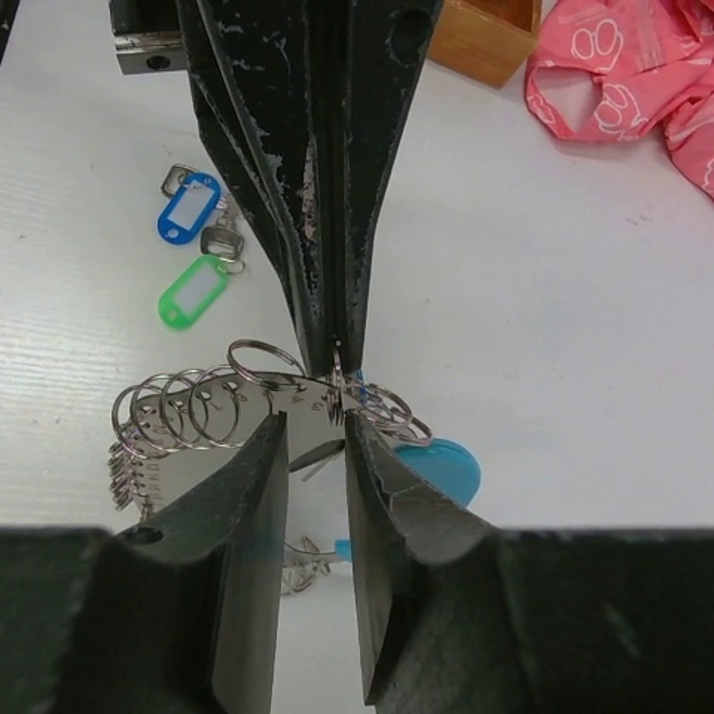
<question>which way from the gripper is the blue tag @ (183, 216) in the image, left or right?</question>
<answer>left</answer>
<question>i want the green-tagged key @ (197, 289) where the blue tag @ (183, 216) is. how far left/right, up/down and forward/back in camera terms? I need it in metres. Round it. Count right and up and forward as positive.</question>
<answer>[-0.01, +0.04, +0.01]</answer>
